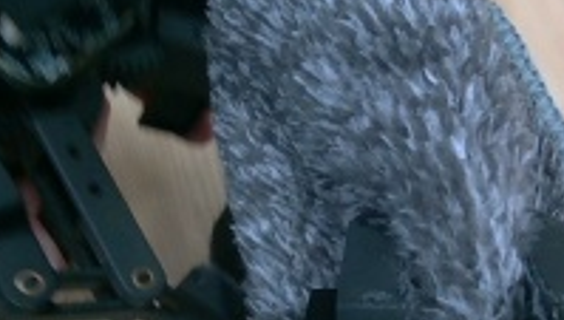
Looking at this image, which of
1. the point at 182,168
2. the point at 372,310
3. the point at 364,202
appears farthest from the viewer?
the point at 182,168

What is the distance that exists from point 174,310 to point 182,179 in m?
0.136

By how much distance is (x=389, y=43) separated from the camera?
94 millimetres

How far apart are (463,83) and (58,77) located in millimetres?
95

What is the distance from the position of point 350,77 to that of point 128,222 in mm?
74

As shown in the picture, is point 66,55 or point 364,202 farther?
point 66,55

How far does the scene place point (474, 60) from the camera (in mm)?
91

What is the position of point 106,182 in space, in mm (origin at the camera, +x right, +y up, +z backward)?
(-39, -6, -150)

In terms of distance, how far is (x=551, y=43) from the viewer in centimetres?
30.0

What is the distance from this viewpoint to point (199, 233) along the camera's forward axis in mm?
266

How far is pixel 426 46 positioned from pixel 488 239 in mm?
31

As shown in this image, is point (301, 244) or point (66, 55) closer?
point (301, 244)

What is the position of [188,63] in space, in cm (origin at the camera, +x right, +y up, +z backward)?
(-2.4, 2.6, -18.0)

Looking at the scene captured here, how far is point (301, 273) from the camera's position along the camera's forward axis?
3.93 inches

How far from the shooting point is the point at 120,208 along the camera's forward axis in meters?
0.149

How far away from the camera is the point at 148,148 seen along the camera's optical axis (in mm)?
290

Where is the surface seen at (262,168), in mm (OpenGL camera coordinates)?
(-3, -2, -109)

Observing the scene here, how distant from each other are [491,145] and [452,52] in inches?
0.61

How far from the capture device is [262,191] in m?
0.108

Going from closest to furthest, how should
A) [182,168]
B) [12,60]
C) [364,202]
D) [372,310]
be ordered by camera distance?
[372,310] < [364,202] < [12,60] < [182,168]

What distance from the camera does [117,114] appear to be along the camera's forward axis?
0.301m

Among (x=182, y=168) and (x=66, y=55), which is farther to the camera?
(x=182, y=168)

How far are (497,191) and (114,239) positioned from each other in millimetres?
92
